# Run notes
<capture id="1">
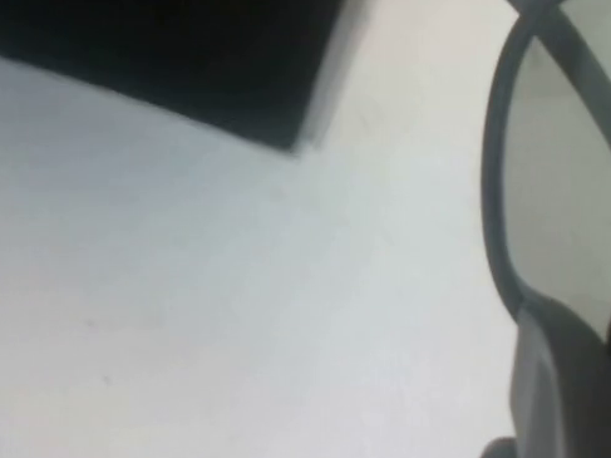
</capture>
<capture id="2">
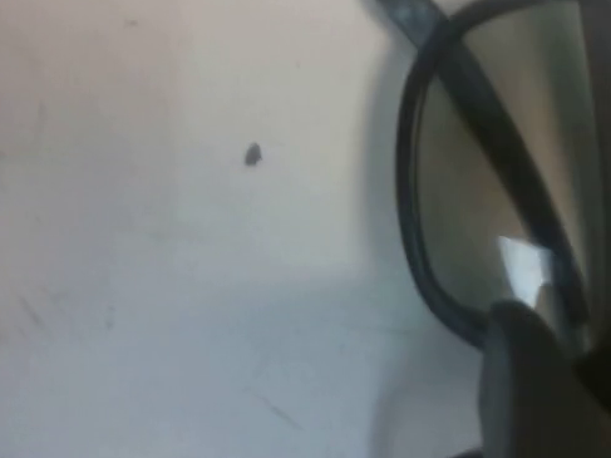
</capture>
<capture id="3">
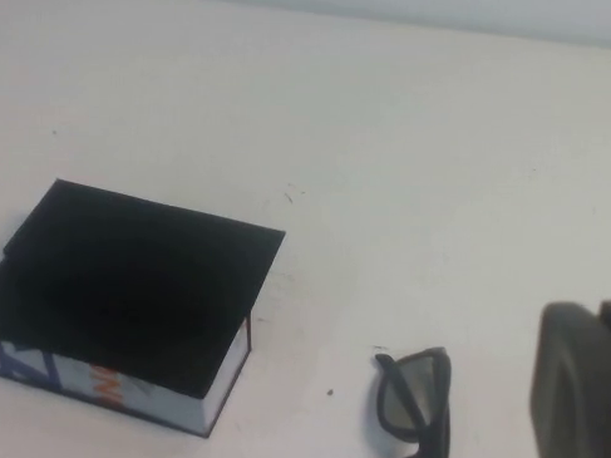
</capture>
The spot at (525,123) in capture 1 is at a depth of 0.234 m.
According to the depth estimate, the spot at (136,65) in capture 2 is 0.144 m from the camera.
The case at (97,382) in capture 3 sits 0.429 m from the camera.
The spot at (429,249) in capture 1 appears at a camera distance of 0.252 m.
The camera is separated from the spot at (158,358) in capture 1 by 0.282 m.
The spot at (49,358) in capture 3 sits 0.429 m from the camera.
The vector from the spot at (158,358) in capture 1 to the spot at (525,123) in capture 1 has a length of 0.153 m.
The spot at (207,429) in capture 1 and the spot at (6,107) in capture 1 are 0.137 m apart.
